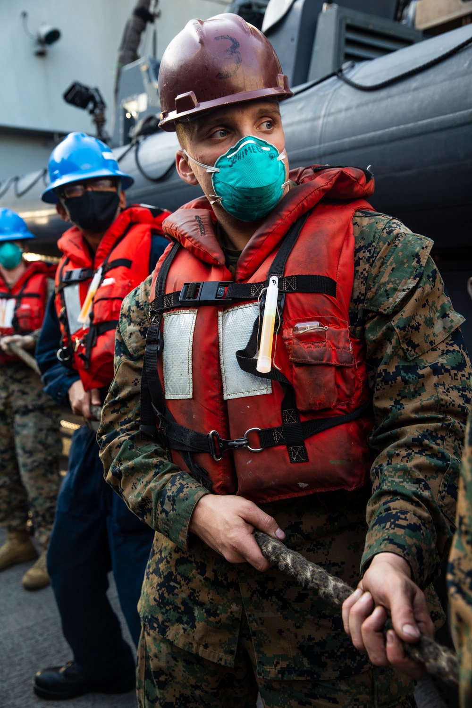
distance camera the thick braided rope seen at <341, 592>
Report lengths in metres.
1.24 meters
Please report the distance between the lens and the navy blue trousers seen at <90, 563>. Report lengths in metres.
2.34 meters
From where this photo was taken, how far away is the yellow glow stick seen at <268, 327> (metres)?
1.38 meters
